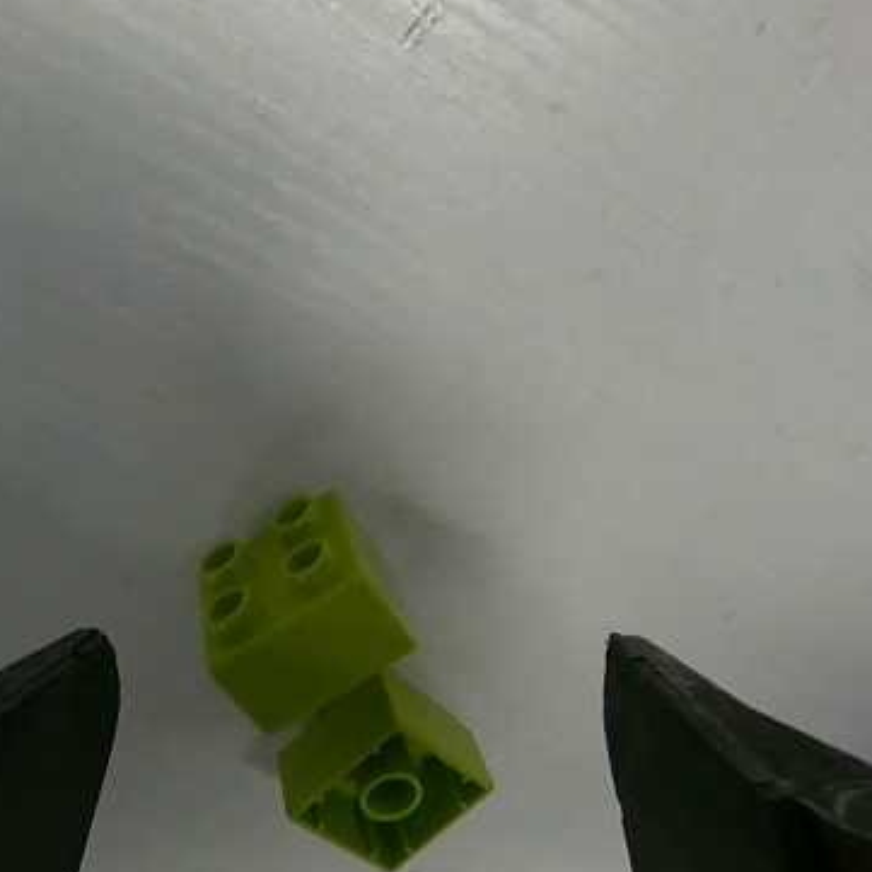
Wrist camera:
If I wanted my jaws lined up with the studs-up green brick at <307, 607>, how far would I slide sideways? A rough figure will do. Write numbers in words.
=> eight millimetres left
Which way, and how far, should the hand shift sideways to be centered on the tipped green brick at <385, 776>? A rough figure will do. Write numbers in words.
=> four millimetres right
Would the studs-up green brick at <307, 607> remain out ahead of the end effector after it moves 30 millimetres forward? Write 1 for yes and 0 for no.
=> 0
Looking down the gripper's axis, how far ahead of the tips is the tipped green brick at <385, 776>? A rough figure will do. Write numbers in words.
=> five millimetres
